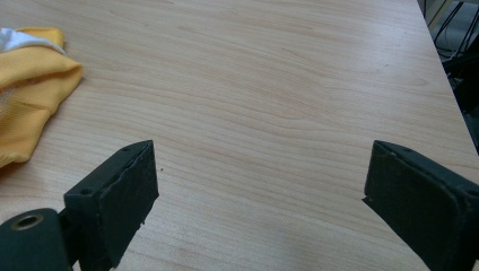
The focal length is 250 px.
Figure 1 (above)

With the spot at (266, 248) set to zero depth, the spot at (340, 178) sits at 0.030 metres.
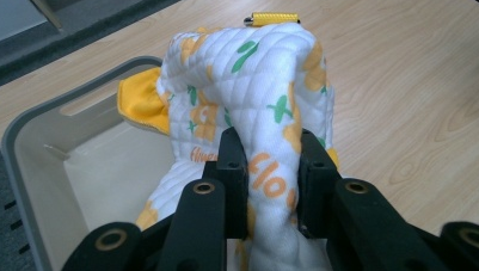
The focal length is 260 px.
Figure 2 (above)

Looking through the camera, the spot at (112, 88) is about 0.339 metres away.
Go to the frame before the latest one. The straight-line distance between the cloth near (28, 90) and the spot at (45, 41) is 0.046 metres.
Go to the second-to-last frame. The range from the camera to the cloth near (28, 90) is 0.164 metres.
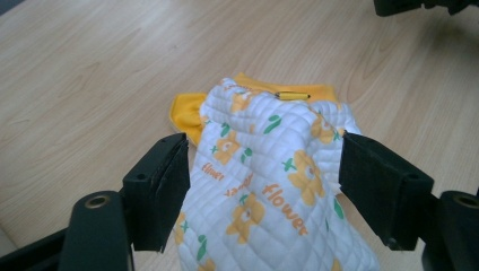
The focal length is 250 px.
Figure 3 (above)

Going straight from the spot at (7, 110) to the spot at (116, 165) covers 0.156 metres.
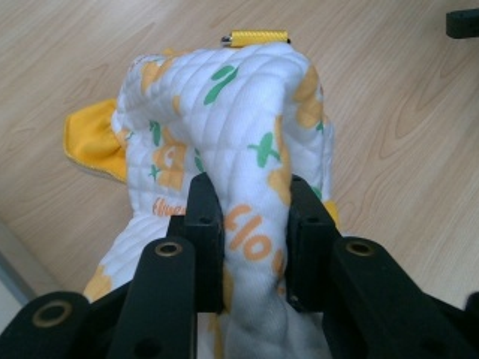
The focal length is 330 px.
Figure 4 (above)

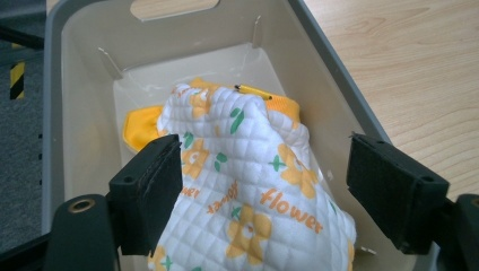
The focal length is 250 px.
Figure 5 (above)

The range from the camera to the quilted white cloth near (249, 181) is 0.124 metres.
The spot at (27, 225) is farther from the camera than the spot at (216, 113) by 0.601 metres.
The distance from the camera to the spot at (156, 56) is 0.269 metres.
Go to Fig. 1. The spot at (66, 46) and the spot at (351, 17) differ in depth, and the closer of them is the spot at (66, 46).
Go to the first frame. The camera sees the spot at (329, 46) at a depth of 0.257 metres.
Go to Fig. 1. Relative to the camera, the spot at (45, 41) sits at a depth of 0.184 metres.
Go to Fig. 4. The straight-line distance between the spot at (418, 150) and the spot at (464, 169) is 0.042 metres.
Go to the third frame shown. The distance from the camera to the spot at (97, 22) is 0.331 metres.
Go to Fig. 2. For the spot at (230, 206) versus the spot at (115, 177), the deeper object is the spot at (115, 177).
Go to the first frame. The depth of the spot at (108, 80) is 0.204 metres.
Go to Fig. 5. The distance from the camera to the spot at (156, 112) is 0.231 metres.
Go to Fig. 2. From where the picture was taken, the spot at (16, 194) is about 0.250 metres away.
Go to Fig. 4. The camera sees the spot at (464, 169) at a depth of 0.310 metres.
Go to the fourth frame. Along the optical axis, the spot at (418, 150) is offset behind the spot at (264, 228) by 0.233 metres.
